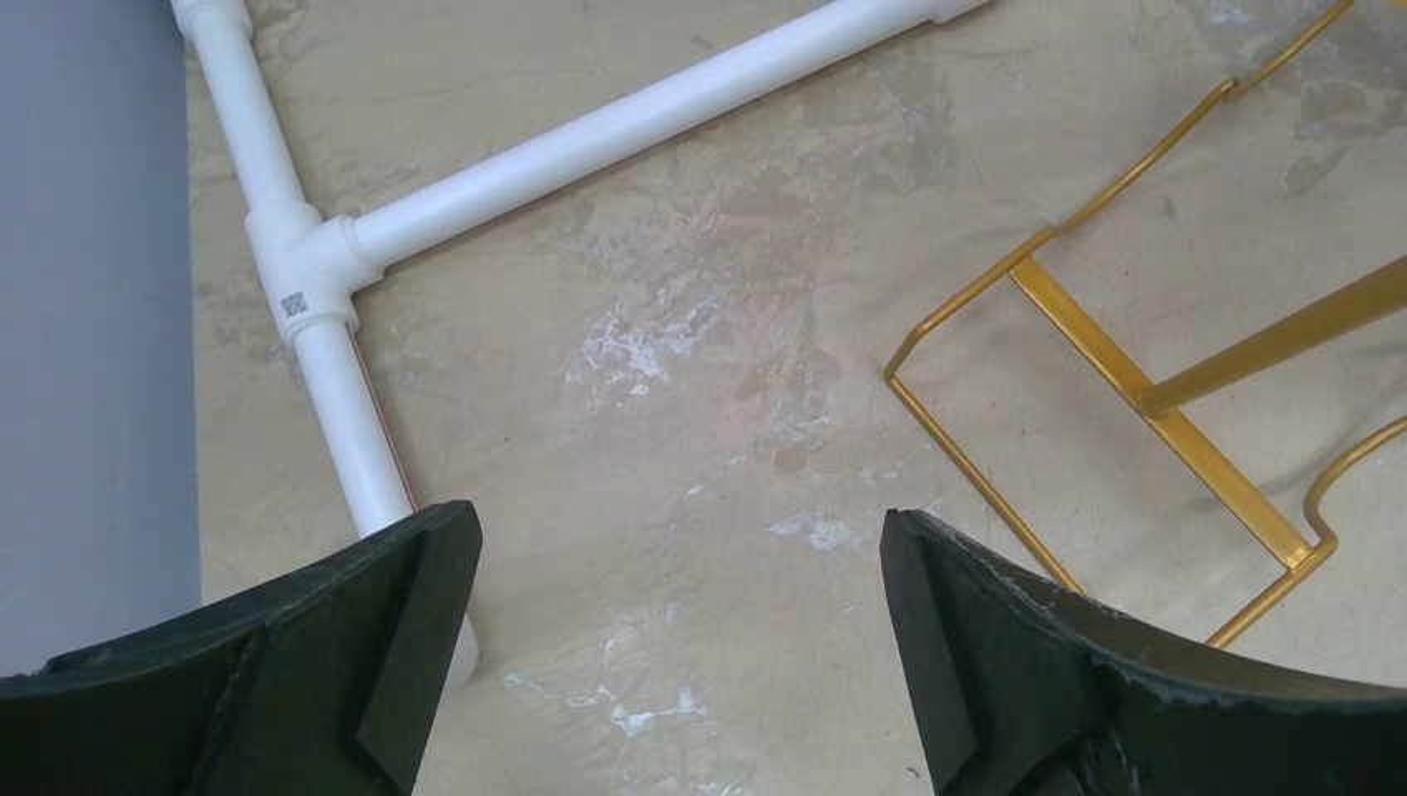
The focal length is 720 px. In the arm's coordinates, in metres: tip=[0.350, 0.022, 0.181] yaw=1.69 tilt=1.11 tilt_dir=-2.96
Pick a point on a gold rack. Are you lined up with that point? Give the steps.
Gold rack: at (1369, 299)
Going straight down, the gripper lands at: (736, 559)
Offset right in the picture ~ 0.155 m
Offset up in the picture ~ 0.050 m
Picture right, in the arm's axes = (cos(yaw), sin(yaw)) = (cos(1.69), sin(1.69)) = (-0.119, 0.993)
Picture up, in the arm's axes = (-sin(yaw), cos(yaw)) = (-0.993, -0.119)
Move = offset right * picture right + offset up * picture up = 0.155 * (-0.119, 0.993) + 0.050 * (-0.993, -0.119) = (-0.068, 0.148) m
Target = tip + move = (0.350, 0.022) + (-0.068, 0.148) = (0.282, 0.170) m
Distance to move = sqrt((-0.068)**2 + 0.148**2) = 0.163 m
Lined up (within 0.02 m)? 0.163 >= 0.02, so no
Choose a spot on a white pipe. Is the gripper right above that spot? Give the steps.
White pipe: at (769, 62)
Going straight down, the gripper lands at: (736, 559)
Offset right in the picture ~ 0.019 m
Offset up in the picture ~ 0.226 m
Picture right, in the arm's axes = (cos(yaw), sin(yaw)) = (cos(1.69), sin(1.69)) = (-0.119, 0.993)
Picture up, in the arm's axes = (-sin(yaw), cos(yaw)) = (-0.993, -0.119)
Move = offset right * picture right + offset up * picture up = 0.019 * (-0.119, 0.993) + 0.226 * (-0.993, -0.119) = (-0.227, -0.008) m
Target = tip + move = (0.350, 0.022) + (-0.227, -0.008) = (0.123, 0.014) m
Distance to move = sqrt((-0.227)**2 + (-0.008)**2) = 0.227 m
Lined up (within 0.02 m)? 0.227 >= 0.02, so no
